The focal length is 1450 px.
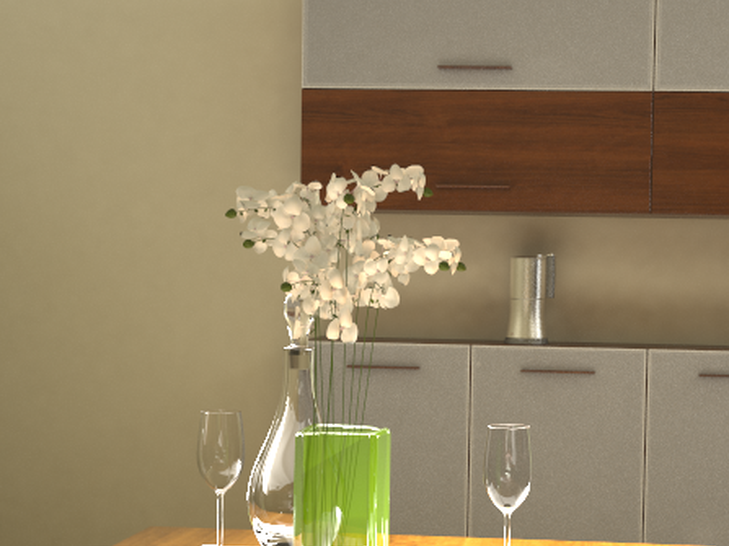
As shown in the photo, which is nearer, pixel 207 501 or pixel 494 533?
pixel 494 533

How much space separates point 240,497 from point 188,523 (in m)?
0.22

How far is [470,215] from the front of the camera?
16.7 feet

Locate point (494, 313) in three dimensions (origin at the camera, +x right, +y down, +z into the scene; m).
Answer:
(0.46, 0.14, 5.08)

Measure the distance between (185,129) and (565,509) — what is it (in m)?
1.92

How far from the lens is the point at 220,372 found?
5260 mm

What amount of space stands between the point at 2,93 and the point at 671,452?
272cm

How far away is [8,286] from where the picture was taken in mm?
5409

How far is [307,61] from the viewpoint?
485 cm

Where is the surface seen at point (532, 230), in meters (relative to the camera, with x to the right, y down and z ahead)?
(0.59, -0.15, 5.05)

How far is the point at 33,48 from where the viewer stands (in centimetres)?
539

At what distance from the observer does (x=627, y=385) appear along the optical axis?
15.3ft

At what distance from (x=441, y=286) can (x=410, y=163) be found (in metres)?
0.53

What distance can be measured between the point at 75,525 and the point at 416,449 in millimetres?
1391

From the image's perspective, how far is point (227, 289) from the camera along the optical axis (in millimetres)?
5258

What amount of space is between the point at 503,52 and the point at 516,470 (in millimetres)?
2825

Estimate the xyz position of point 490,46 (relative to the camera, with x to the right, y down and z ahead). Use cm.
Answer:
(41, -74, 474)

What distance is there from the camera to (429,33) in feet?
15.7

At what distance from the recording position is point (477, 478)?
475cm

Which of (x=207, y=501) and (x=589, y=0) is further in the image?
(x=207, y=501)

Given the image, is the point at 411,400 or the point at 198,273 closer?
the point at 411,400
